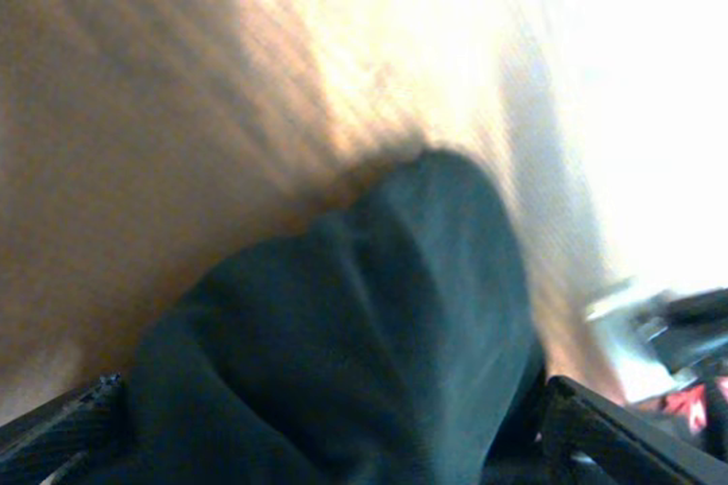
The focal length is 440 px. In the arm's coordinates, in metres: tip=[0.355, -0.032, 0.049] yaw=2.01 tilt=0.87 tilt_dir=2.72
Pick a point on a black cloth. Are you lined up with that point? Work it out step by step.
Black cloth: pixel (367, 352)
Spot straight below the gripper: (279, 382)
Error right in the image ≈ 0.022 m
Error up in the image ≈ 0.006 m
Image right, in the arm's axes = (cos(yaw), sin(yaw)) = (cos(2.01), sin(2.01)) = (-0.425, 0.905)
Image up, in the arm's axes = (-sin(yaw), cos(yaw)) = (-0.905, -0.425)
Move = error right × image right + error up × image up = 0.022 × (-0.425, 0.905) + 0.006 × (-0.905, -0.425) = (-0.015, 0.017) m
Target = tip + move = (0.355, -0.032) + (-0.015, 0.017) = (0.340, -0.015) m
Distance to move = √((-0.015)² + 0.017²) = 0.023 m
Lined up (within 0.02 m)? 0.023 ≥ 0.02, so no
